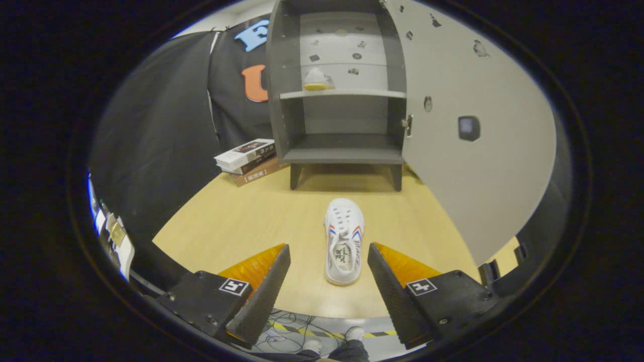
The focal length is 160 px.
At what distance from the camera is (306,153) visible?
495mm

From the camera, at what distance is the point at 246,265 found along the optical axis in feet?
0.315

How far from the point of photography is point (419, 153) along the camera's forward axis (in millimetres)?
331

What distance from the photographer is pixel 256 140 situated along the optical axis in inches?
29.96

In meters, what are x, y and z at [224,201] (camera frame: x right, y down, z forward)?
(-0.360, 0.076, 0.487)

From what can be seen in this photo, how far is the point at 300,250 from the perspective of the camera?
0.317m

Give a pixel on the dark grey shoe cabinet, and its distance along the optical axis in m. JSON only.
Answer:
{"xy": [342, 90], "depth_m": 0.364}

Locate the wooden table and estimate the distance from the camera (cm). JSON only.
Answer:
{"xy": [236, 221], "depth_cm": 40.1}

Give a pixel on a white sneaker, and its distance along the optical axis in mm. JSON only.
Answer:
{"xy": [344, 242], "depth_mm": 276}

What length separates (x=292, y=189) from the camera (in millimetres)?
550

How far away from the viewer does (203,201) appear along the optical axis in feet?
1.589

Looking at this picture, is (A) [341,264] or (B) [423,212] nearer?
(A) [341,264]

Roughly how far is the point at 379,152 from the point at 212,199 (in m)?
0.623

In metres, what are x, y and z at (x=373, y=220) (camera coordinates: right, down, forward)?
(0.120, 0.111, 0.400)

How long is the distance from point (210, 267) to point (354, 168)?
2.144ft

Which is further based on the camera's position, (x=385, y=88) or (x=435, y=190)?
(x=385, y=88)

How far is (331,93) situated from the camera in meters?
0.374

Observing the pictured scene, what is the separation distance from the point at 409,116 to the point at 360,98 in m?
0.311

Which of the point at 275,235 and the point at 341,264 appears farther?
the point at 275,235

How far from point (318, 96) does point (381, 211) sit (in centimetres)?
56.9
